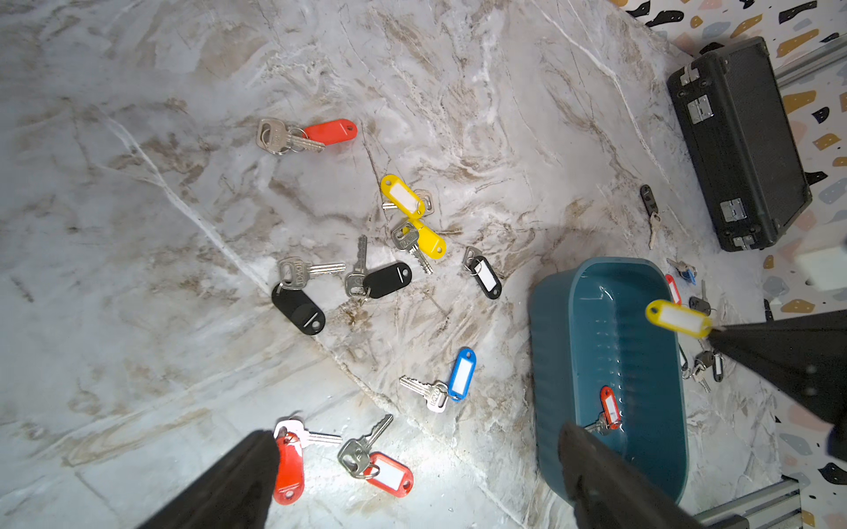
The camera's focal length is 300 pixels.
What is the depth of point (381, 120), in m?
0.285
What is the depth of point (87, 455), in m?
0.186
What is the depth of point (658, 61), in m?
0.484
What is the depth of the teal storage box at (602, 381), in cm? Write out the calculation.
Real size ≈ 16.4 cm
Edge pixels: (534, 385), (680, 377)
Size in pixels = √((680 − 534)² + (385 − 377)²) = 146 px
Distance from the camera = focal length × real size ÷ size in pixels = 300 × 16.4 ÷ 146 = 33.7 cm
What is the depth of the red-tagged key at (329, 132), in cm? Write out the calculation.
Real size ≈ 4.4 cm
Edge pixels: (308, 138), (356, 127)
Size in pixels = √((356 − 308)² + (138 − 127)²) = 49 px
Distance from the camera = focal length × real size ÷ size in pixels = 300 × 4.4 ÷ 49 = 26.9 cm
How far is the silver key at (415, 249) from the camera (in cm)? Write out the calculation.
Real size ≈ 5.0 cm
Edge pixels: (397, 227), (432, 269)
Size in pixels = √((432 − 397)² + (269 − 227)²) = 55 px
Distance from the camera = focal length × real size ÷ size in pixels = 300 × 5.0 ÷ 55 = 27.3 cm
